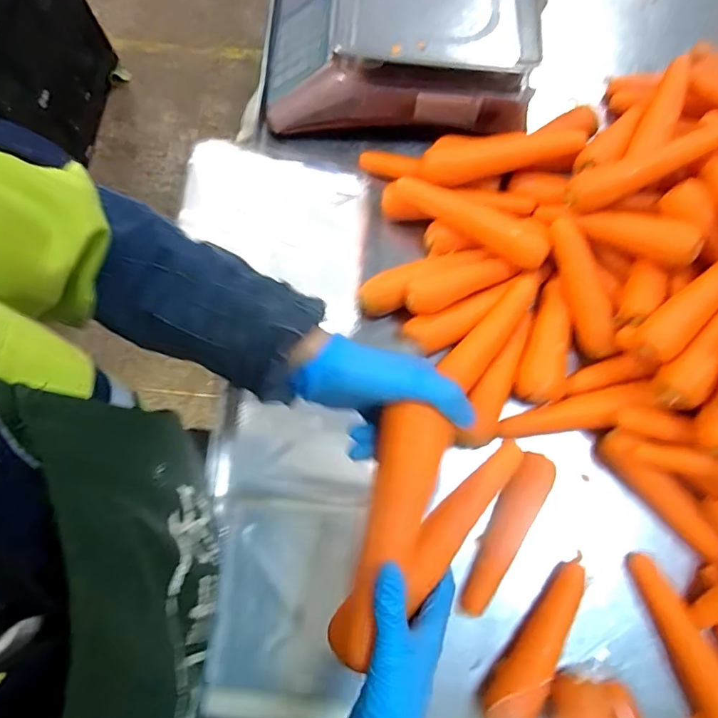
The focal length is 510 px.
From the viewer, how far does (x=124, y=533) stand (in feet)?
0.788

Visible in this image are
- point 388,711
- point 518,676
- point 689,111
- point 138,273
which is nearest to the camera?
point 388,711

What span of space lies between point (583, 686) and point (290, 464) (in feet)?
1.143

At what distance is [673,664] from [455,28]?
722mm

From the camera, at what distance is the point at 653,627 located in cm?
50.0

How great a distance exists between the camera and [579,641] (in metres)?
0.495

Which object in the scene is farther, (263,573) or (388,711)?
(263,573)

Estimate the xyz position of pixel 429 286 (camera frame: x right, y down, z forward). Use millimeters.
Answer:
(79, -80, 558)

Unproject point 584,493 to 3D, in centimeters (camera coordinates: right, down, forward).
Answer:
(24.9, 14.9, 54.8)

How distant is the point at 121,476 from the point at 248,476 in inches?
11.51

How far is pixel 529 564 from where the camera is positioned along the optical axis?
0.530 m

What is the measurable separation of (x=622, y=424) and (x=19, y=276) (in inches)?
20.98

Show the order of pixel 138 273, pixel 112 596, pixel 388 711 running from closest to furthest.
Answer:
pixel 112 596 → pixel 388 711 → pixel 138 273

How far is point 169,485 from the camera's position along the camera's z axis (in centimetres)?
31.0

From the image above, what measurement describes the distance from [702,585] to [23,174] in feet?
2.201

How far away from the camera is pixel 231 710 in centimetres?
48.6

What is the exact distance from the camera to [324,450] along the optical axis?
1.831ft

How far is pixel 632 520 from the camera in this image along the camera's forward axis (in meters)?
0.530

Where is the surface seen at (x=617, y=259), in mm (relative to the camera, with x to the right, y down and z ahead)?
(294, -113, 567)

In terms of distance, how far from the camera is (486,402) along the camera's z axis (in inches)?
21.58

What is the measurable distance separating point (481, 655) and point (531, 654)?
52mm

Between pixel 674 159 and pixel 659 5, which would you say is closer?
pixel 674 159
